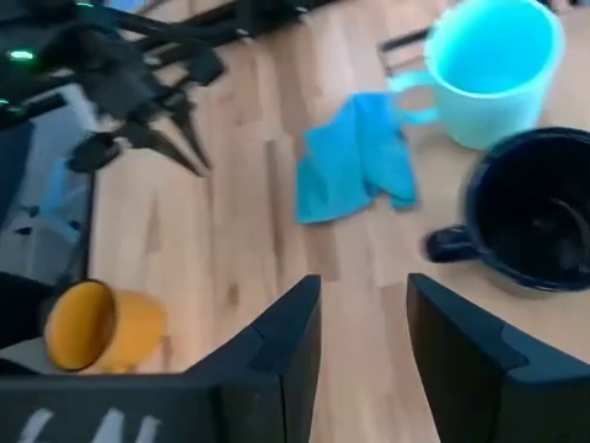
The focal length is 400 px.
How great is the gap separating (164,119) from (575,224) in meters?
0.387

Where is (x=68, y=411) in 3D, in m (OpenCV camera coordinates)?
(-0.020, 0.017, 0.038)

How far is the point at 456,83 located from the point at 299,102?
32.3 cm

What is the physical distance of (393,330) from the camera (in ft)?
1.500

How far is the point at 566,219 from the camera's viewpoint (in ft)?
0.928

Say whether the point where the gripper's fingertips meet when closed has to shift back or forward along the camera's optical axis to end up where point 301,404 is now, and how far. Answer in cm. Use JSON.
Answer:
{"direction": "back", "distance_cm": 3.1}

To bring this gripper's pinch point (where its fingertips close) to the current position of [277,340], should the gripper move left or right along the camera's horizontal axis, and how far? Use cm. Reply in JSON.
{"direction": "left", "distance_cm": 2.4}

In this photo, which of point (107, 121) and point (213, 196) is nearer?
point (107, 121)

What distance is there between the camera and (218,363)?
62 mm

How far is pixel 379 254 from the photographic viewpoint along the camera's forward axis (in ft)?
1.616

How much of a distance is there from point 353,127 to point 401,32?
0.672 feet

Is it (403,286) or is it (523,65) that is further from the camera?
(403,286)

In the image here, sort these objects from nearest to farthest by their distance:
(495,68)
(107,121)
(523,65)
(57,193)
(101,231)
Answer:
(523,65) → (495,68) → (107,121) → (101,231) → (57,193)

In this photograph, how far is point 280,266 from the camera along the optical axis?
0.539 metres

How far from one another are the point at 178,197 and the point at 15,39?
1.077ft

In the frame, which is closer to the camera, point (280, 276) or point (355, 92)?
point (280, 276)

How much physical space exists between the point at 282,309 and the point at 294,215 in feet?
1.555

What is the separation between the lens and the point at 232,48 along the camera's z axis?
0.708 meters

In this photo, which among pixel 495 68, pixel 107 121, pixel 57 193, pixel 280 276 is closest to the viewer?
pixel 495 68

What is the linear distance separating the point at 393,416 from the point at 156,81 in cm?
42.9

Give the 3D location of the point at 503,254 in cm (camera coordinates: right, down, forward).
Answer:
(16.3, 2.6, 29.9)

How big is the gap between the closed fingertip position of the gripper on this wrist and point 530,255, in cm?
24.5

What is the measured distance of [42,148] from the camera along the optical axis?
2233 mm

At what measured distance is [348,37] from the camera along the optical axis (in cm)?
62.1

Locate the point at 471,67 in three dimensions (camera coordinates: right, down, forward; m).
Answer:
(0.148, -0.129, 0.322)

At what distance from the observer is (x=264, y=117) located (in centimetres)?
63.3

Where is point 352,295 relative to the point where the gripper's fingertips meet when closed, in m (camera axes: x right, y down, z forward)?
(0.051, 0.073, 0.382)
